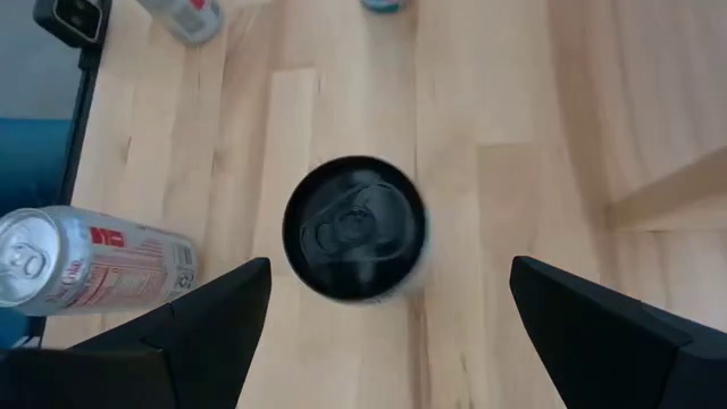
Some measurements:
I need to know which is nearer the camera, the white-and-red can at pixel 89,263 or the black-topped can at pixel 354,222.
the black-topped can

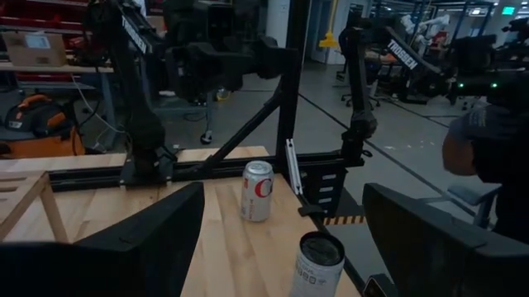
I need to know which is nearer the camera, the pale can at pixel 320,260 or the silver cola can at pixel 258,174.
the pale can

